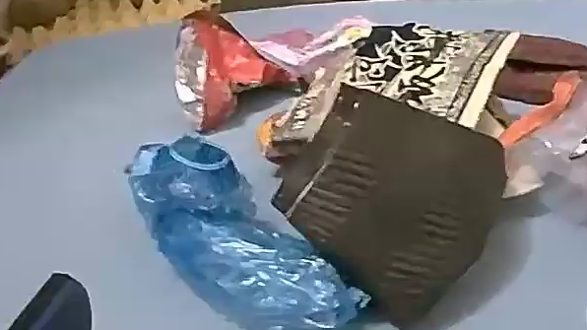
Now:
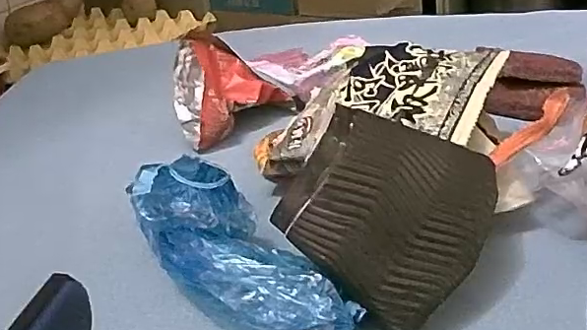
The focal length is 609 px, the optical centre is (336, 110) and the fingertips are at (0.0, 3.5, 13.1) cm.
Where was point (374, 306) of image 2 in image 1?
[377, 293]
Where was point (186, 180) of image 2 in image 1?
[186, 161]
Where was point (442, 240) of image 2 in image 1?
[448, 225]
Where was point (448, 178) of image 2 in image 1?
[455, 162]
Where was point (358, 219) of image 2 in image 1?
[362, 202]
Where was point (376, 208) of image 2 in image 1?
[381, 191]
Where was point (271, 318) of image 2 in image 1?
[270, 304]
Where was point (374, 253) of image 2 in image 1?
[378, 238]
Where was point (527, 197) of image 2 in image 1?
[536, 182]
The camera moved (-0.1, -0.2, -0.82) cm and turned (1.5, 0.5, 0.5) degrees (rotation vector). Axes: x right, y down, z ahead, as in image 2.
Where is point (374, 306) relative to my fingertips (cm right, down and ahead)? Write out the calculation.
In image 1: (377, 293)
Lens distortion: small
With the camera's turn undone = (377, 293) rotated by (-1.5, -0.5, -0.5) degrees = (374, 310)
Shift in y = 310 − 306 = 4 px, too small to triangulate
Estimated depth ≈ 21.6 cm
Right of the camera ≈ 1.4 cm
Down from the camera ≈ 7.2 cm
From the fingertips = (right, down, depth) − fingertips = (1.4, 7.2, 21.6) − (0.0, 3.5, 13.1) = (1.4, 3.7, 8.5) cm
Would closing now pinch that exact spot? no
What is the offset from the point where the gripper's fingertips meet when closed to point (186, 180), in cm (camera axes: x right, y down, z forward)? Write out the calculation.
In image 1: (186, 161)
Lens distortion: small
With the camera's turn undone = (186, 161) rotated by (-1.5, -0.5, -0.5) degrees = (180, 179)
Shift in x = 180 − 186 = -6 px, too small to triangulate
Estimated depth ≈ 25.7 cm
Right of the camera ≈ -6.5 cm
Down from the camera ≈ 3.0 cm
From the fingertips = (right, down, depth) − fingertips = (-6.5, 3.0, 25.7) − (0.0, 3.5, 13.1) = (-6.5, -0.5, 12.6) cm
Would closing now pinch that exact spot? no
